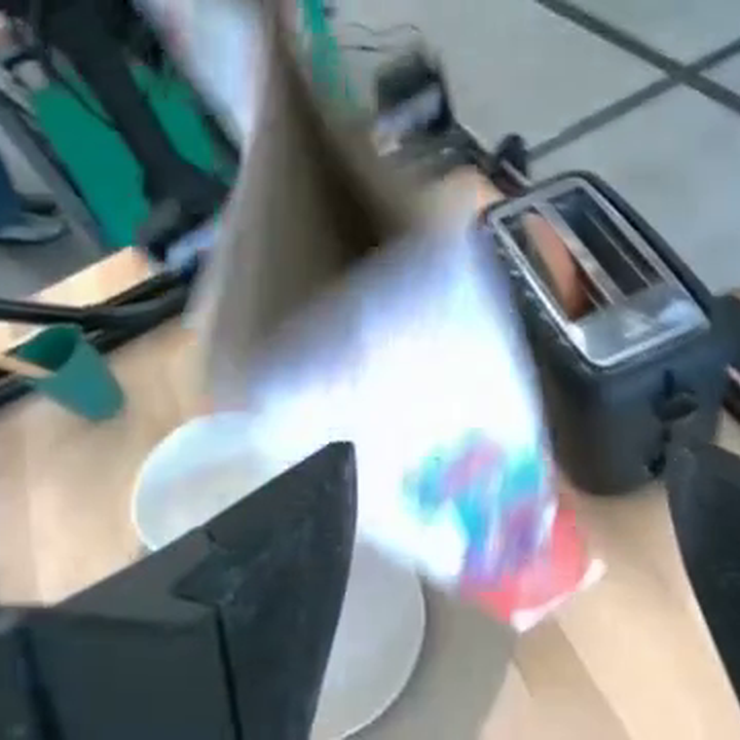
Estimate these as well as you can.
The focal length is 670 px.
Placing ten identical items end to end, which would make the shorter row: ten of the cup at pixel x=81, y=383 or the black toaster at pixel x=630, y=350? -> the cup
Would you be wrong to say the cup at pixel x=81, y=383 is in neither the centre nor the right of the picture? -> no
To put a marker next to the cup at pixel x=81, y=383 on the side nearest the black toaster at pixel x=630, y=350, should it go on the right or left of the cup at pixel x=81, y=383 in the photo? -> right
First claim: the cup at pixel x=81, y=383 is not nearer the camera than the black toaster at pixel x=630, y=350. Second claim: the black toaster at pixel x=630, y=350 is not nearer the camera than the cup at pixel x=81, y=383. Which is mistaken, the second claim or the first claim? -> the second claim
